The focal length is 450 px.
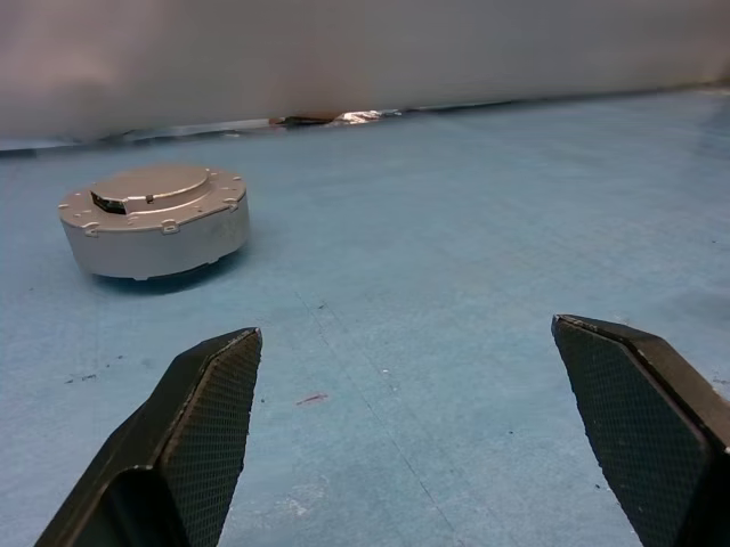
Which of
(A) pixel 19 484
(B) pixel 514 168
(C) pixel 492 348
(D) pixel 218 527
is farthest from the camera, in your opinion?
(B) pixel 514 168

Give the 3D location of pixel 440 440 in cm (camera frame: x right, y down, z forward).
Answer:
(3.0, 6.5, 17.8)

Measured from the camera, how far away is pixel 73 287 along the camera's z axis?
0.863ft

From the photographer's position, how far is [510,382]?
0.204 meters

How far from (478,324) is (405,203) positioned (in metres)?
0.165

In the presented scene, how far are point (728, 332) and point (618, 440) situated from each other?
223mm

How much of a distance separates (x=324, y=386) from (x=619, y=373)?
14.2 centimetres

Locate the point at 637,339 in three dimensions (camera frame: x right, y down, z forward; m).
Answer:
(0.048, 0.011, 0.078)

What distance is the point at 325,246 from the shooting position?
30.9cm

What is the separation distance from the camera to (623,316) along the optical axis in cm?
24.8

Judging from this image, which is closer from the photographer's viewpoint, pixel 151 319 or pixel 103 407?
pixel 103 407

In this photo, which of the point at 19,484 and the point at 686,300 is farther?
the point at 686,300

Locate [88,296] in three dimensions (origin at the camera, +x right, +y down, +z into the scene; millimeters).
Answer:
(-161, 11, 256)

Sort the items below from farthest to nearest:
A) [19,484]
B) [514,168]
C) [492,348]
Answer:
[514,168] > [492,348] > [19,484]

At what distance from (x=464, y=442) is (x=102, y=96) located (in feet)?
1.774

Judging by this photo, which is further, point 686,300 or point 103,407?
point 686,300

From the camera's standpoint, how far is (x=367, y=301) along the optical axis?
0.257m

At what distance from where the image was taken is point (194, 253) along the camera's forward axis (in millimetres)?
254

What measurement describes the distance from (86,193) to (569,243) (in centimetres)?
32.3

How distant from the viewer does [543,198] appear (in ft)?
1.268

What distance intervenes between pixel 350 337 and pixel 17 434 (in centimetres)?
14.7

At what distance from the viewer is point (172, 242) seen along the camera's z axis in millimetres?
243

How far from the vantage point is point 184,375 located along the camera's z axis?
0.074 m
